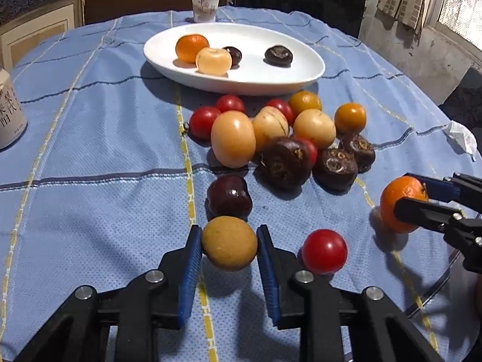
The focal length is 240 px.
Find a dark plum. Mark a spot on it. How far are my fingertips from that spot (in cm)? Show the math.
Where the fingertips would meet: pixel (227, 236), depth ≈ 13.1 cm
Dark plum: pixel (230, 196), depth ≈ 15.1 cm
Ahead = object depth - fingertip depth = 15.1 - 13.1 = 2.0 cm
Right of the fingertips ≈ 0.2 cm
Down from the fingertips ≈ -2.1 cm
Straight-line distance = sqrt(ahead^2 + right^2 + down^2) = sqrt(2.0^2 + 0.2^2 + (-2.1)^2) = 2.9 cm
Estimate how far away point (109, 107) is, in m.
0.24
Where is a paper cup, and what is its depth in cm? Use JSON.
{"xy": [206, 6], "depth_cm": 44.6}
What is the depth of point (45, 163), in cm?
17.9
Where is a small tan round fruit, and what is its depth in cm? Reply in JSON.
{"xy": [229, 243], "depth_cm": 10.6}
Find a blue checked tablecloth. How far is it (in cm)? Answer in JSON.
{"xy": [87, 198], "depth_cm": 16.2}
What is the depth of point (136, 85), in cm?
26.7
